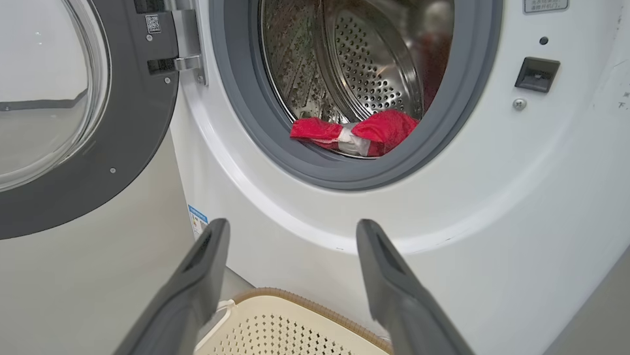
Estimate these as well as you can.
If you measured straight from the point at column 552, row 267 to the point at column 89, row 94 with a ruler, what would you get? About 531 millimeters.
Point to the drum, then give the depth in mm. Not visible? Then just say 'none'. column 367, row 52, 729 millimeters
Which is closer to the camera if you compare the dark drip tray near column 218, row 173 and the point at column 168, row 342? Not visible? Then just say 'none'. none
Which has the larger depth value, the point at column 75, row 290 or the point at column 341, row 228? The point at column 75, row 290.
